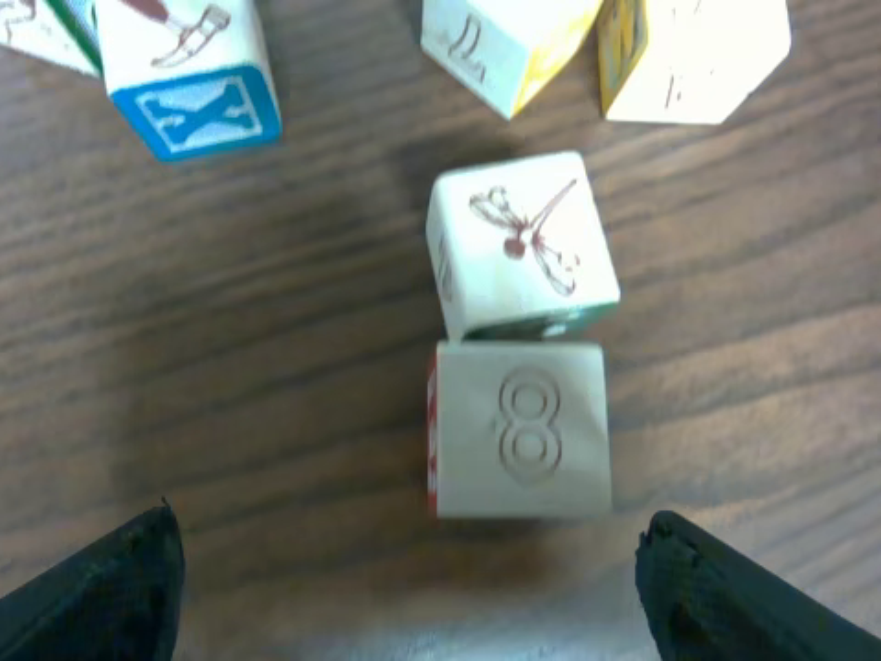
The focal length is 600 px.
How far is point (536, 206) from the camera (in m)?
0.113
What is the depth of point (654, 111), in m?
0.145
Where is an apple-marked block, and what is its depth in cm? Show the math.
Location: (184, 61)
Opposite edges: (106, 85), (267, 56)
Apparent span = √((267 − 106)² + (85 − 56)²) = 164 px
Physical span ≈ 3.2 cm
Distance = focal length × physical span ÷ apparent span = 600 × 3.2 ÷ 164 = 11.7 cm
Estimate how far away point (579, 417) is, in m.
0.104
